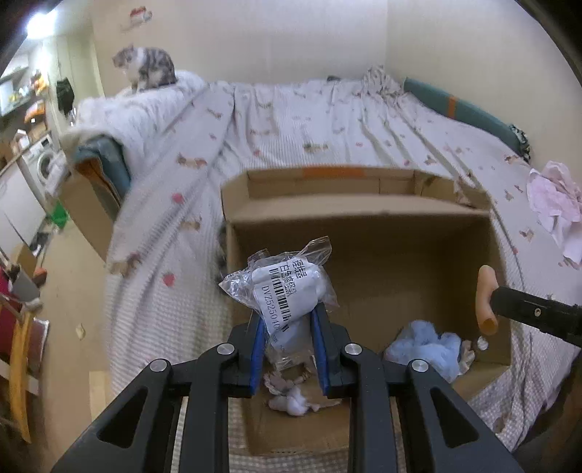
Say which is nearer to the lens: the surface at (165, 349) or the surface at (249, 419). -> the surface at (249, 419)
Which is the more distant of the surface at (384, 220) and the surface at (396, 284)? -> the surface at (396, 284)
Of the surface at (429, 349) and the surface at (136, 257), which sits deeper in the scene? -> the surface at (136, 257)
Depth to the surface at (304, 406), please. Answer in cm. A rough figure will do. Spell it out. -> eighteen centimetres
